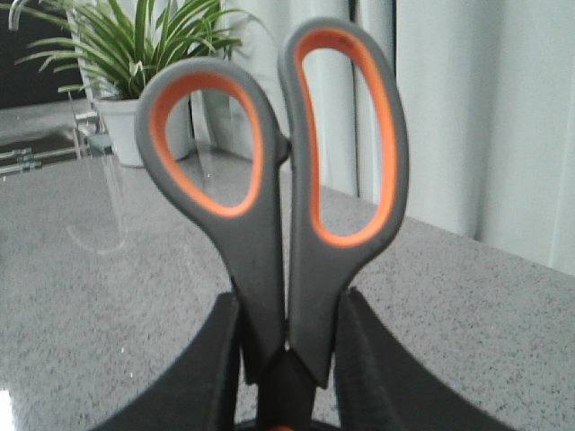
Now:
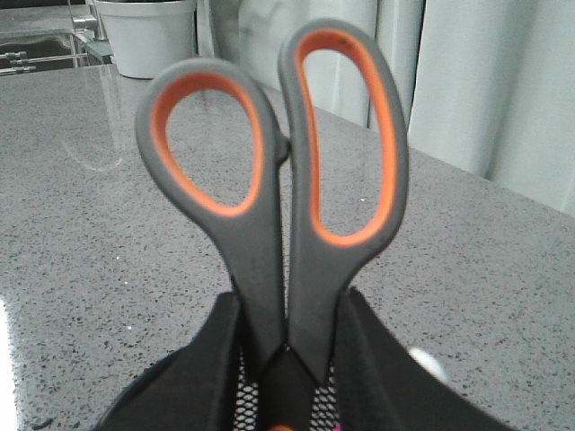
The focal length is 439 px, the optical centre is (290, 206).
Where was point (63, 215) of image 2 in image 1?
[69, 311]
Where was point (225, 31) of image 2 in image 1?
[219, 117]
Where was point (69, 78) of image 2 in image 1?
[73, 171]
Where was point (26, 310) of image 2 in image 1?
[35, 412]
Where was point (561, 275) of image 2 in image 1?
[554, 333]
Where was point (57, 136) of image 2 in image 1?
[62, 231]
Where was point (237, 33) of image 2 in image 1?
[229, 117]
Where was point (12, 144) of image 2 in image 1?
[19, 241]
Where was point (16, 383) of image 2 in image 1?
out of view
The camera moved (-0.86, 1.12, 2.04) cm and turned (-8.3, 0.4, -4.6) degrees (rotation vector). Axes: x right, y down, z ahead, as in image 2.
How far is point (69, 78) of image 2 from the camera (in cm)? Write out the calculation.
Match in image 1: (73, 171)
Lens distortion: small
Corrected for the turn = (73, 171) rotated by (8.3, -0.4, 4.6) degrees = (70, 87)
Parallax in y = 87 - 78 = 9 px, too small to triangulate
Depth ≈ 83.2 cm
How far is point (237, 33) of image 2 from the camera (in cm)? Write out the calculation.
Match in image 1: (229, 117)
Lens distortion: small
Corrected for the turn = (229, 117) rotated by (8.3, -0.4, 4.6) degrees = (234, 43)
Parallax in y = 43 - 33 = 10 px
Pixels from centre = 43 - 206 = -163 px
Depth = (focal length · move down - pixels from centre · move ahead) / parallax = (439 · 1.12 - (-163) · 2.04) / 10 = (491.68 - (-332.52)) / 10 = 824.2 / 10 = 82.4 cm
